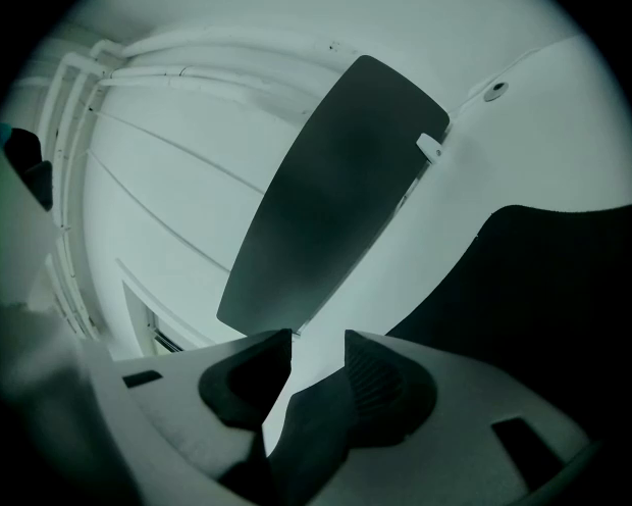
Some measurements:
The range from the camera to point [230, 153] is 0.40 meters.
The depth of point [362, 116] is 0.22 meters.
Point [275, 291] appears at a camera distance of 0.34 meters.
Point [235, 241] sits 0.49 meters from the camera.
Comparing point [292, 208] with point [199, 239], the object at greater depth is point [199, 239].
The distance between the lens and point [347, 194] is 0.27 meters.
